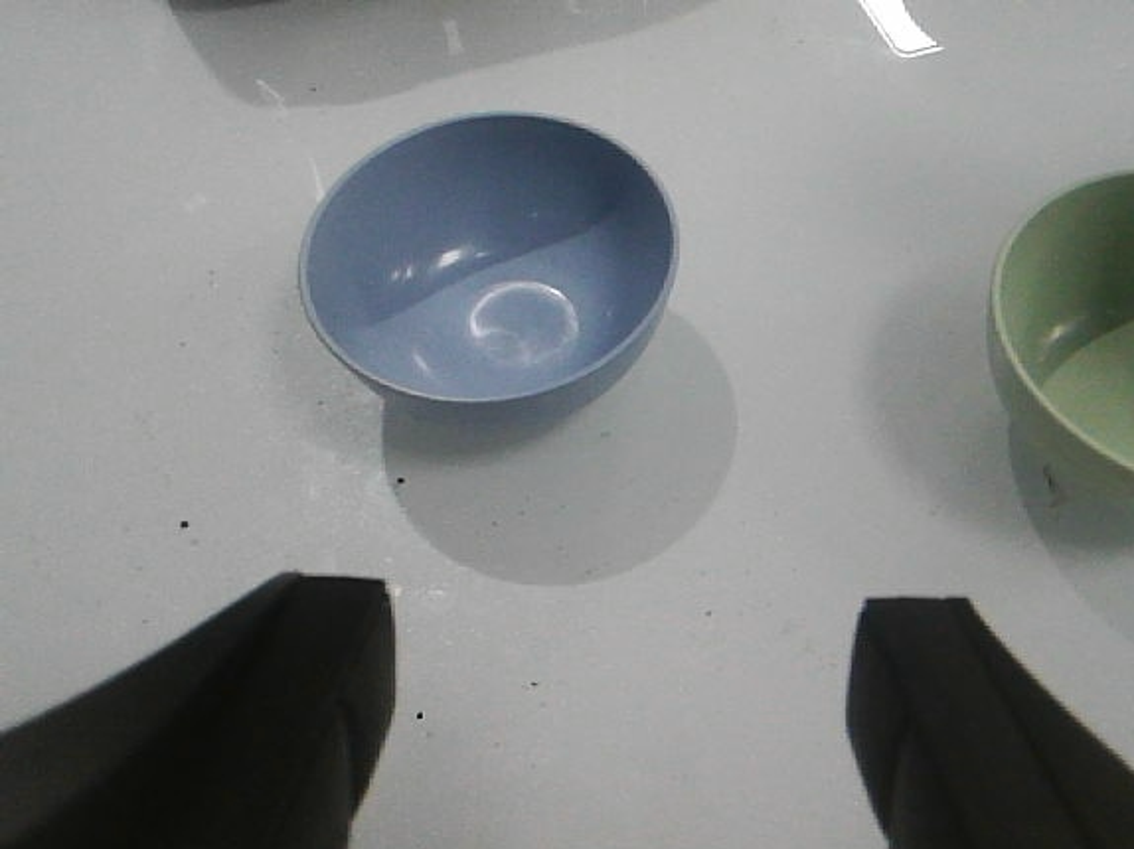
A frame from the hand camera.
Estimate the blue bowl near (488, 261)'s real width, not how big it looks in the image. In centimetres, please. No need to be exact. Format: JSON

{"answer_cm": 13}

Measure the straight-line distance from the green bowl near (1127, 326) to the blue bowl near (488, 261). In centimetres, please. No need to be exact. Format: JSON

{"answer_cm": 25}

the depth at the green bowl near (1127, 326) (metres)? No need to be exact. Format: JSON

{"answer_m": 0.37}

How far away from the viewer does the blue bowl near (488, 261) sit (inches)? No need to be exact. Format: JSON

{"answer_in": 16}

